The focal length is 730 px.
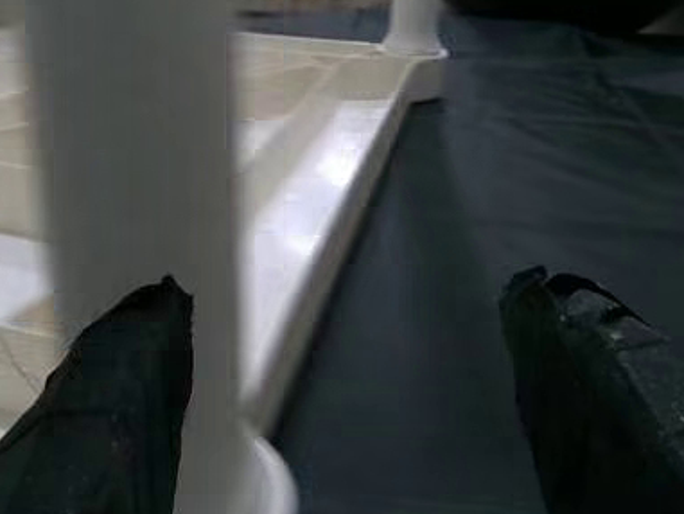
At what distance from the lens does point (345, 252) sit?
0.345 metres

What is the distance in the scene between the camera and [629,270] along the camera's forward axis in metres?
0.355

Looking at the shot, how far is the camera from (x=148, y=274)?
0.376 ft

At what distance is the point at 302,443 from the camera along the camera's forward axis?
229mm

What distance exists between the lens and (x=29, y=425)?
7.0 centimetres

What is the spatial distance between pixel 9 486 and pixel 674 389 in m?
0.062

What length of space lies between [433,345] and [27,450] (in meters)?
0.228

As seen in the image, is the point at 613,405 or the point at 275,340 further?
the point at 275,340

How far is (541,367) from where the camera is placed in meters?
0.093

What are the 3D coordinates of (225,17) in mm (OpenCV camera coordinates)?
(-18, -37, 111)

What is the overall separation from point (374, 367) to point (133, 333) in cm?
18.6

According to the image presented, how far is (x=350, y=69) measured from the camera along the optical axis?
0.555 metres

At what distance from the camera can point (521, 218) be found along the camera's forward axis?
1.310 ft

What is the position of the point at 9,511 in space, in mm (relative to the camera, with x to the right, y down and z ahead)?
(-28, 21, 60)

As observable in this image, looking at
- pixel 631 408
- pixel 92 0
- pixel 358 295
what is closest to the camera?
pixel 631 408

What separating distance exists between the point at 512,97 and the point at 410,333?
366mm

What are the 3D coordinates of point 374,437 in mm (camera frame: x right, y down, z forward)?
(10, 57, 236)

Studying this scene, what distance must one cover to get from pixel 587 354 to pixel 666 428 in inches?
0.55

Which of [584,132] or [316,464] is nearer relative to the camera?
[316,464]

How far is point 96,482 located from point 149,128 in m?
0.060

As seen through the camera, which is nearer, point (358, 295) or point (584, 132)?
point (358, 295)

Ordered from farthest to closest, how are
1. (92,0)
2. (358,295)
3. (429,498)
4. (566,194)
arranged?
(566,194)
(358,295)
(429,498)
(92,0)

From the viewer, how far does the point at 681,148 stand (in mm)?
516
